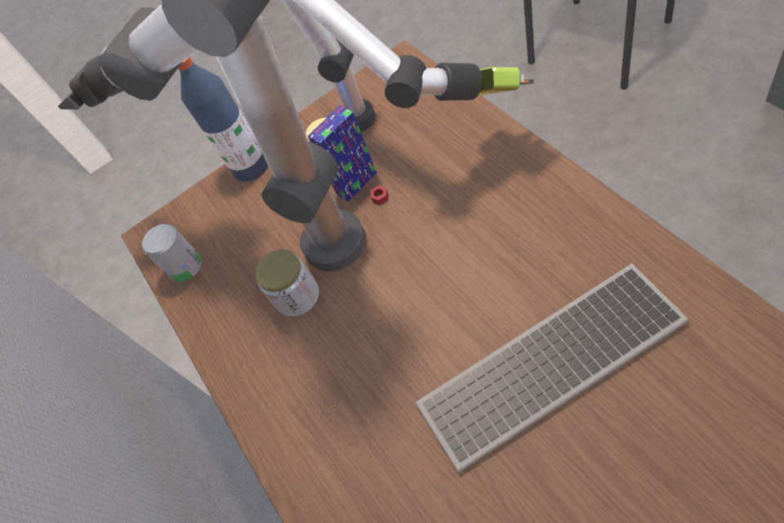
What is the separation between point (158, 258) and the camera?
1209 millimetres

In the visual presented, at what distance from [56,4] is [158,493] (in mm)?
3505

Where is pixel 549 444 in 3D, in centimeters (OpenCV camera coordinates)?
(23.8, 27.6, 95.0)

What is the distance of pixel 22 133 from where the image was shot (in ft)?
9.981

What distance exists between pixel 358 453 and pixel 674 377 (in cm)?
50.6

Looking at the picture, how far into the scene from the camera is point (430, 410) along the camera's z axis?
100.7 centimetres

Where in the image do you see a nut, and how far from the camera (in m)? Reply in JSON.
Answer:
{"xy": [377, 192], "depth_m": 1.282}

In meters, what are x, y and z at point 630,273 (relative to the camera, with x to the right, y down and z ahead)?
(0.399, 0.020, 1.047)

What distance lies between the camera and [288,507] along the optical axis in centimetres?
99.2

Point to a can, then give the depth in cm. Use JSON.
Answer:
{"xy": [171, 252], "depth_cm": 121.1}

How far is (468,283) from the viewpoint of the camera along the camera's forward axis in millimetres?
1129

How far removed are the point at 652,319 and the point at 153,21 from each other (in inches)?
33.94

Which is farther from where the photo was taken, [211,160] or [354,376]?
[211,160]

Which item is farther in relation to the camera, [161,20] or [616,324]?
[616,324]

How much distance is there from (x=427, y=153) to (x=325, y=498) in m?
0.706

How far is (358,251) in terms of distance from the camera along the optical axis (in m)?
1.202

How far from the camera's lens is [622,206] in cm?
113.8

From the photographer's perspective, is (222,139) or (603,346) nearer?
(603,346)

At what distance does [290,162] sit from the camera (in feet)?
3.217
